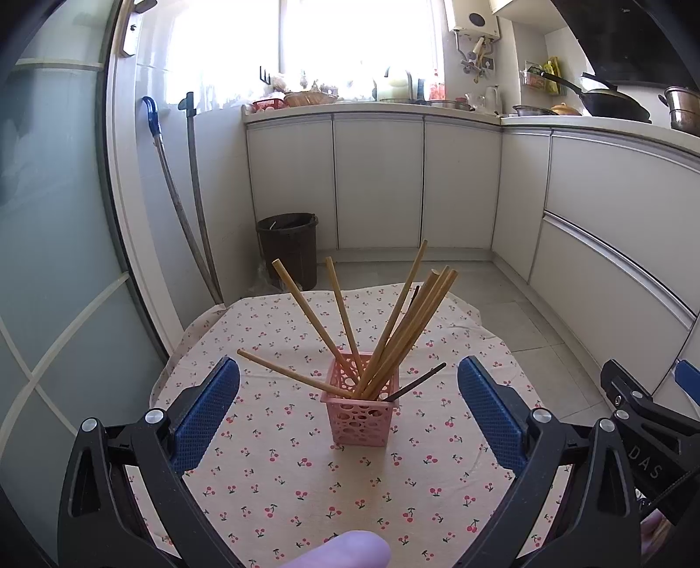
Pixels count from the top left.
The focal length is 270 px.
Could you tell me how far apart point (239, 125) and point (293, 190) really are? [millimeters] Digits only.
402
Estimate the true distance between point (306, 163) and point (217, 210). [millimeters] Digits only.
464
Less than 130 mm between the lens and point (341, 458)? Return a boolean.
false
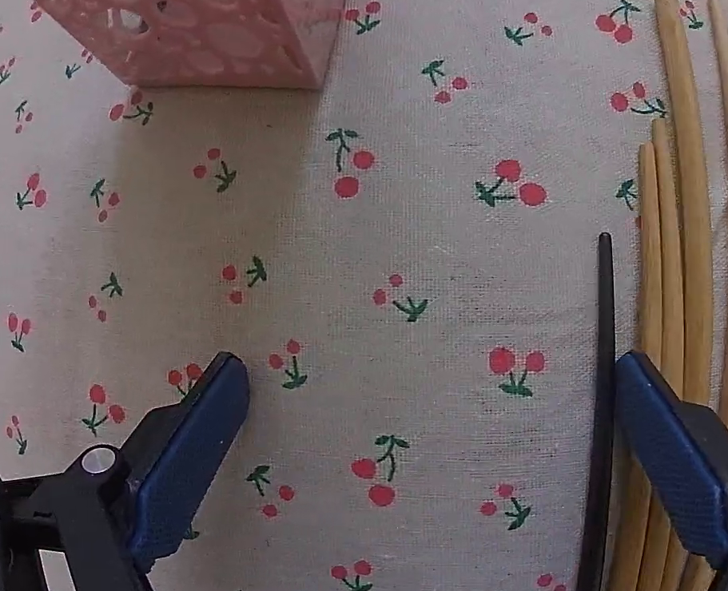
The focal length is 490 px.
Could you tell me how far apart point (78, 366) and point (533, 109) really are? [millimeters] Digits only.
148
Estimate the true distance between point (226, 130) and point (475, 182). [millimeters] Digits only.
69
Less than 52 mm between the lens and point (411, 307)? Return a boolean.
false
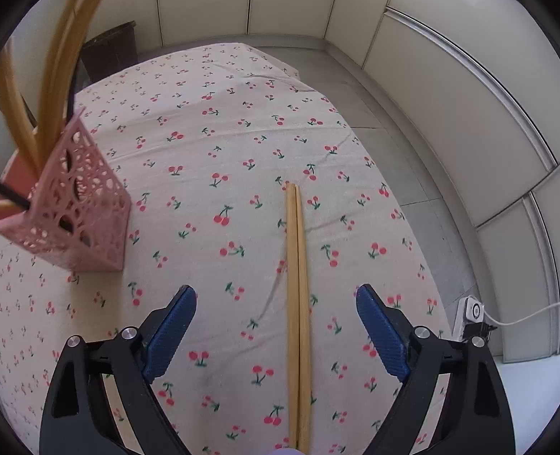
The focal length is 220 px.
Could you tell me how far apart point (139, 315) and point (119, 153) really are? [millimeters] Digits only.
167
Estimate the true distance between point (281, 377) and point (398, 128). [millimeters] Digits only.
846
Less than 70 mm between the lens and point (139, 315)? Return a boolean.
false
